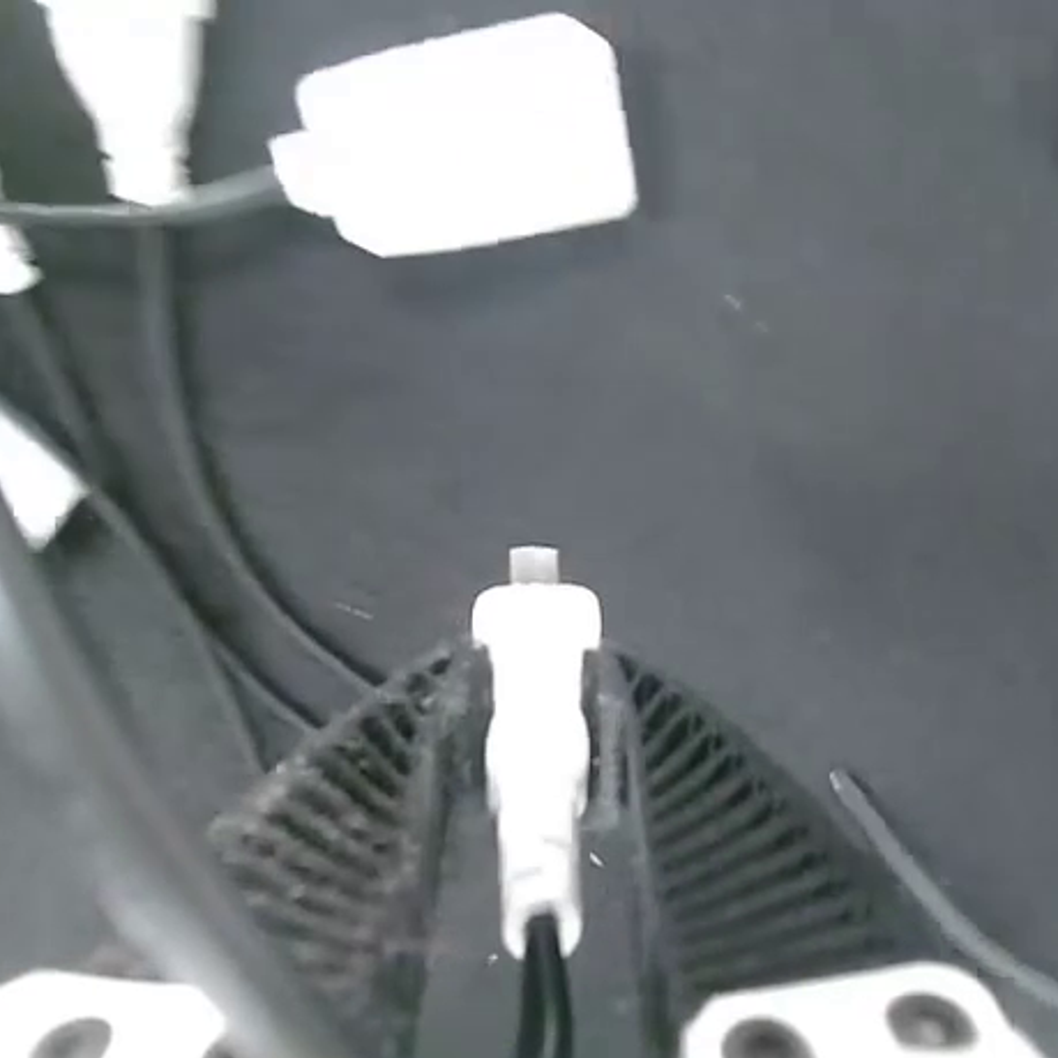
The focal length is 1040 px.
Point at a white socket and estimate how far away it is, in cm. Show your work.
Position in the image: (466, 137)
Opposite edges: (280, 177), (624, 108)
Apparent size = √((624 − 280)² + (177 − 108)²) = 351 px
True size ≈ 6.4 cm
Distance = focal length × true size / apparent size = 1040 × 6.4 / 351 = 19.0 cm
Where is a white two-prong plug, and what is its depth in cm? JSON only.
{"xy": [535, 718], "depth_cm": 12.3}
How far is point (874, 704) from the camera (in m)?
0.24
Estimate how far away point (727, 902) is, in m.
0.09
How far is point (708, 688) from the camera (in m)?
0.23
